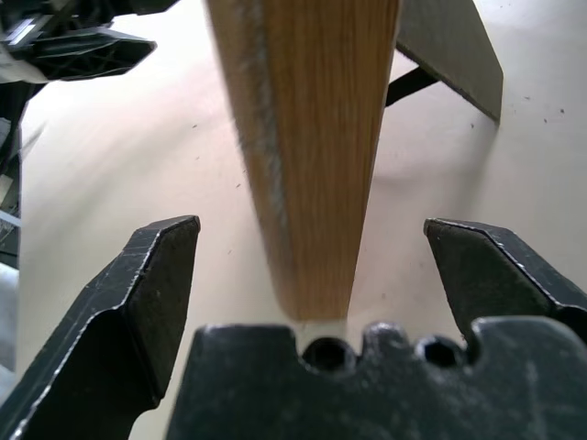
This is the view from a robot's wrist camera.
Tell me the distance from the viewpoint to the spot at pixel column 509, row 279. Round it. about 3 in
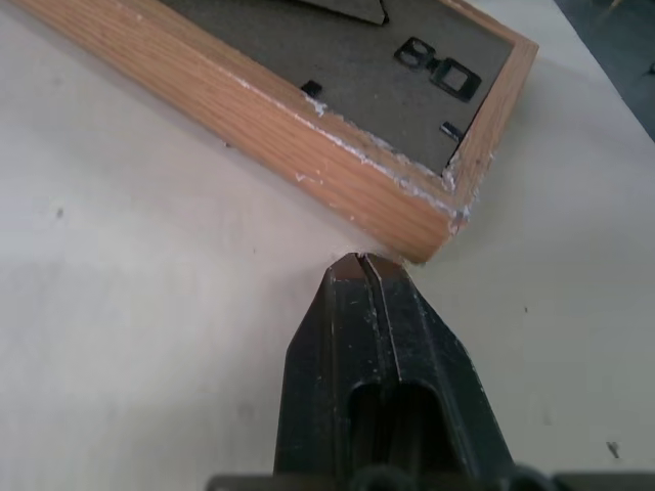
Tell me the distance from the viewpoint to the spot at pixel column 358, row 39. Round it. about 5 in
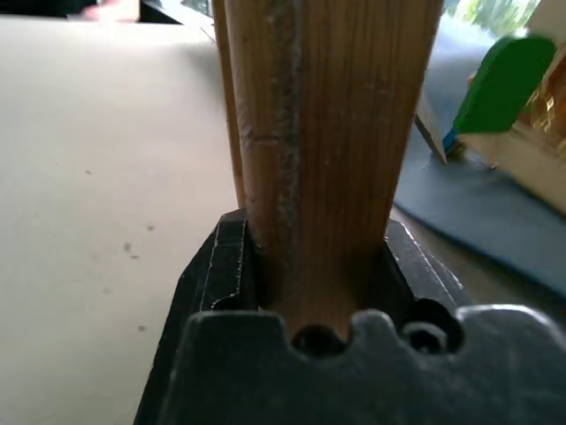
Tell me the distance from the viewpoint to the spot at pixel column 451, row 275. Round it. about 3 in
